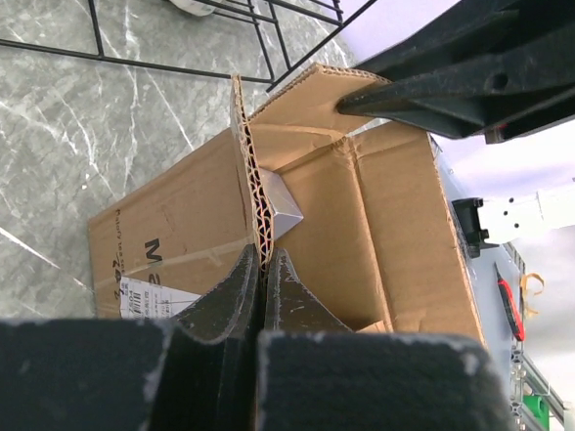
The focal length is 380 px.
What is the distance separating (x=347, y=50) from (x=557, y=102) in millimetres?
577

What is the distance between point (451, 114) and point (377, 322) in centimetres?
12.7

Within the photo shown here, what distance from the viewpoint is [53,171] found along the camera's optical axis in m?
0.326

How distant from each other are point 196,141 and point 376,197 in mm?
258

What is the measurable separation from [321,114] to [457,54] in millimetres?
72

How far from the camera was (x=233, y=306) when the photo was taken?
0.288ft

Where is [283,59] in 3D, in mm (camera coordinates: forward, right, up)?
(567, -7, 233)

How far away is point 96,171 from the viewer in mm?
351

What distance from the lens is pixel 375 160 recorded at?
244mm

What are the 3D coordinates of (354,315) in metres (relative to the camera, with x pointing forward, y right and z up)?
(0.250, 0.043, -0.065)

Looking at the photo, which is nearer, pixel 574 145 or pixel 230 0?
pixel 230 0

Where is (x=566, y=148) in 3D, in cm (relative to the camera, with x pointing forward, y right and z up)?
(75.1, 55.2, 13.3)

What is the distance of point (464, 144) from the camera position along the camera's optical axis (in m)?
0.830

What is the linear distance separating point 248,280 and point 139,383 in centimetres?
7.5

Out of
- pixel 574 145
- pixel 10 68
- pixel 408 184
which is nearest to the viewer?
pixel 408 184

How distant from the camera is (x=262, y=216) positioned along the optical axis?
0.459 ft

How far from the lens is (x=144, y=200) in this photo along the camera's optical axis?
0.242 meters

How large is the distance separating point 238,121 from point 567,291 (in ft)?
4.088

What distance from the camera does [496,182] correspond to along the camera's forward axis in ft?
2.846

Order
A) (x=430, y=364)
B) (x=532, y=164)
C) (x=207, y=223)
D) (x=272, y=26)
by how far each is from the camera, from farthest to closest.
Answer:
1. (x=532, y=164)
2. (x=272, y=26)
3. (x=207, y=223)
4. (x=430, y=364)

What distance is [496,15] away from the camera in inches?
6.35

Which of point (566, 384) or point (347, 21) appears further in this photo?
point (566, 384)

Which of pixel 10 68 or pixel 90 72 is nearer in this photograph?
pixel 10 68
